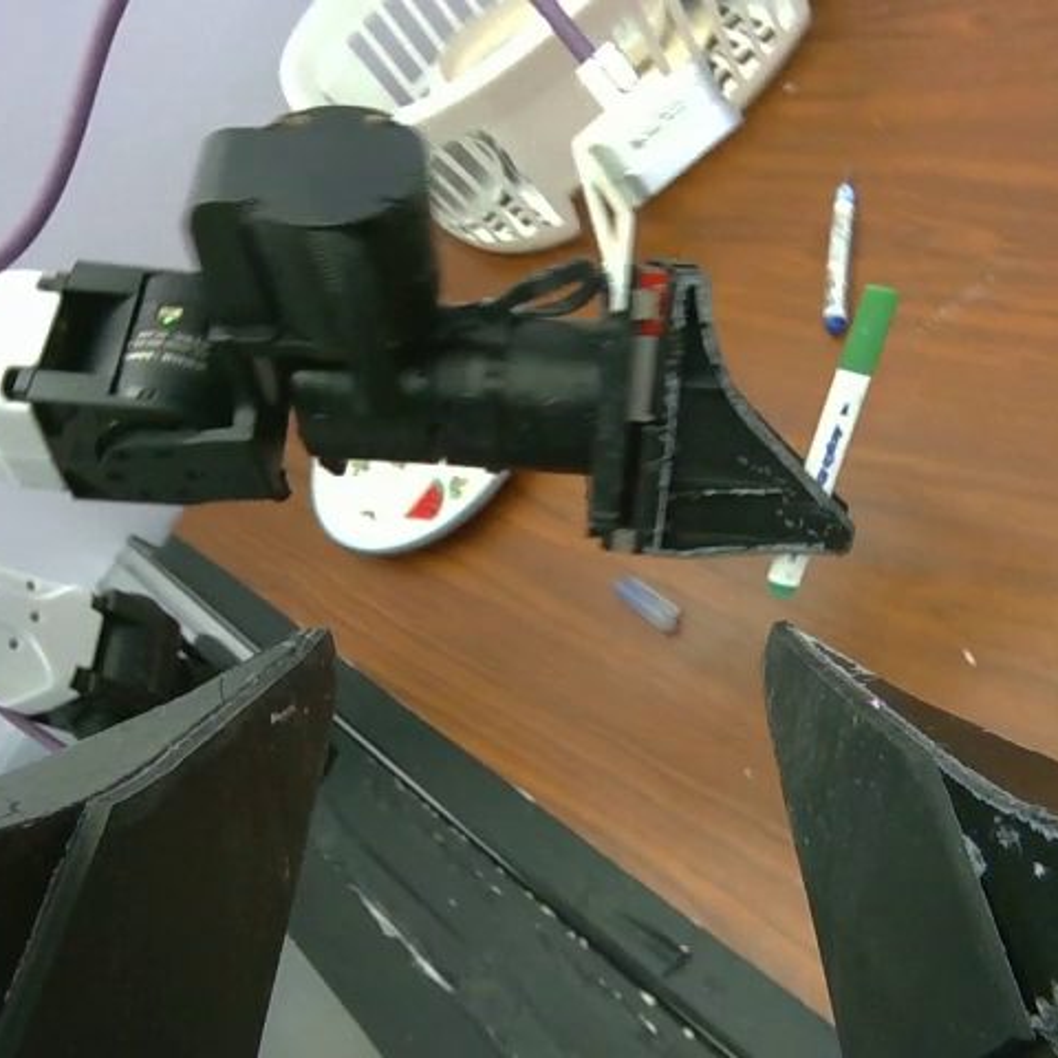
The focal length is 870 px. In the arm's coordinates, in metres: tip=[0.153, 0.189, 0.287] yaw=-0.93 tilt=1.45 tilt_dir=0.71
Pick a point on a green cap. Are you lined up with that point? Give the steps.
Green cap: pixel (867, 340)
Where the gripper would land, going straight down: (914, 893)
Offset right in the image ≈ 0.050 m (measured in the arm's xy plane; from this camera angle, the point appears left of the landing spot)
Offset up in the image ≈ 0.161 m
Image right, in the arm's axes = (cos(yaw), sin(yaw)) = (cos(-0.93), sin(-0.93)) = (0.598, -0.802)
Image up, in the arm's axes = (-sin(yaw), cos(yaw)) = (0.802, 0.598)
Move = offset right × image right + offset up × image up = 0.050 × (0.598, -0.802) + 0.161 × (0.802, 0.598) = (0.159, 0.056) m
New position = tip + move = (0.153, 0.189) + (0.159, 0.056) = (0.312, 0.245) m
Length of the move = √(0.159² + 0.056²) = 0.169 m
Lined up (within 0.02 m)? 0.169 ≥ 0.02, so no
